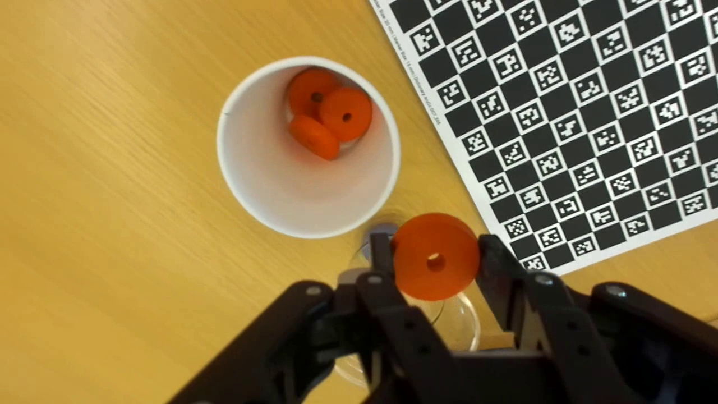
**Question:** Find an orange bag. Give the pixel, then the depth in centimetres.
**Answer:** Not found.

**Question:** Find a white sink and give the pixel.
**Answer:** White sink not found.

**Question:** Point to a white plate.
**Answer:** Not visible.

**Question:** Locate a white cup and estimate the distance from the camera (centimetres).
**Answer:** (305, 196), 24.2 centimetres

